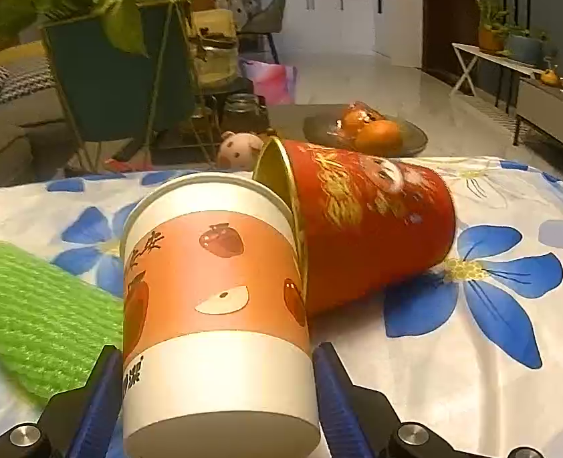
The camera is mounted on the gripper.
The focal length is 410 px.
Where along the depth axis is the orange-and-white paper cup near (220,327), counting from the camera?
(A) 174 mm
(B) 96 mm
Answer: (B)
Which is the closer of the two, the red cup near (374,226) or the fruit plate near (367,132)?
(A) the red cup
(B) the fruit plate
Answer: (A)
If I'm looking through this camera, how far away is the point at (337,185)?
(A) 153 mm
(B) 499 mm
(C) 276 mm
Answer: (A)
